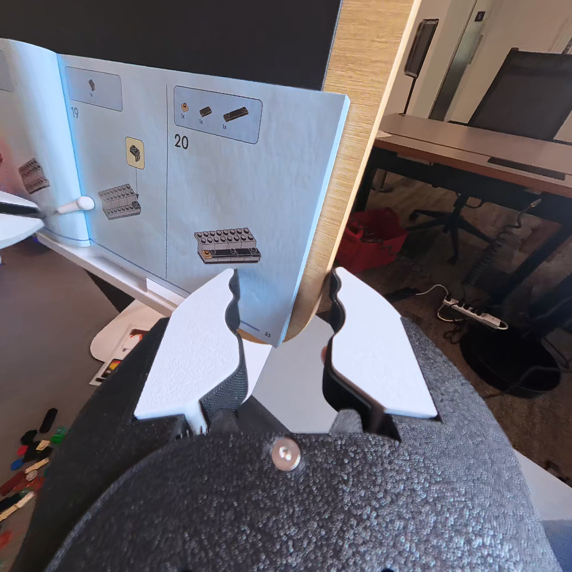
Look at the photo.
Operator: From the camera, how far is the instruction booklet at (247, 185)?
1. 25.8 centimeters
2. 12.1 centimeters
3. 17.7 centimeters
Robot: 2
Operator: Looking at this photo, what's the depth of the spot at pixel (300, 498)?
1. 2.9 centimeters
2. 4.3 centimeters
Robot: 2
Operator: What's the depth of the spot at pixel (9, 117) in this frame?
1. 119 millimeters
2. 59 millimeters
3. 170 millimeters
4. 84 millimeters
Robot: 3
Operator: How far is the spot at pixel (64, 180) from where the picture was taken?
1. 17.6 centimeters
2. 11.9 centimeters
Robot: 1
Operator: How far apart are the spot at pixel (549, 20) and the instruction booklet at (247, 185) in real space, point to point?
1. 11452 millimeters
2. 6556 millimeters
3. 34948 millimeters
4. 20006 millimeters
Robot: 2
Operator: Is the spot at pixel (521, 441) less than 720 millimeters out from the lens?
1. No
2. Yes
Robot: 1
